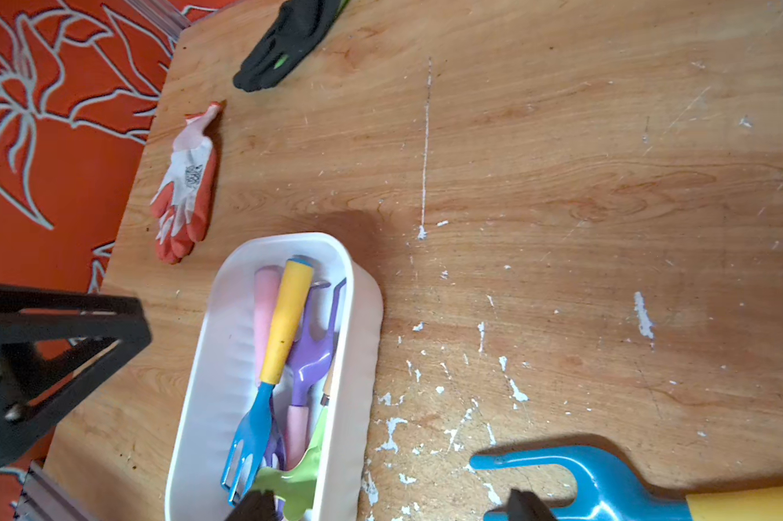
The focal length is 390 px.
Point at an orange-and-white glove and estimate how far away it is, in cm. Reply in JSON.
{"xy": [184, 197], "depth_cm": 53.1}
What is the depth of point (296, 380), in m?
0.34
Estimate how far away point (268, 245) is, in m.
0.34
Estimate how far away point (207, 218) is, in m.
0.51
